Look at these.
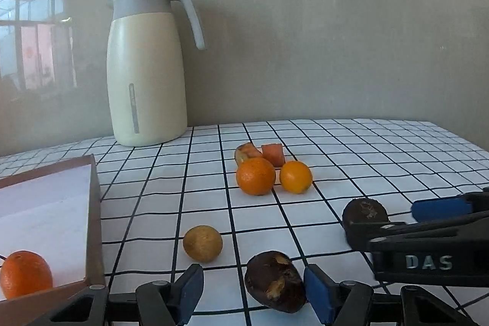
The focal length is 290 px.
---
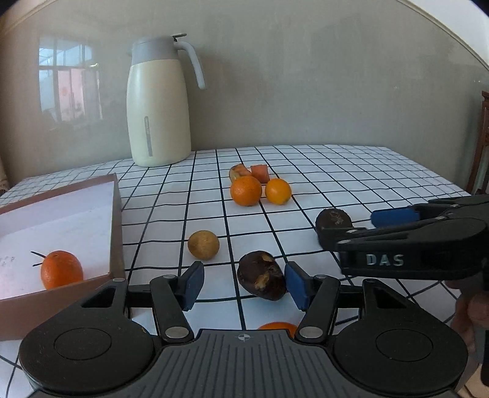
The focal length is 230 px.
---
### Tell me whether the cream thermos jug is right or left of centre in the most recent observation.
Left.

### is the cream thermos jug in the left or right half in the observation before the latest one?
Left.

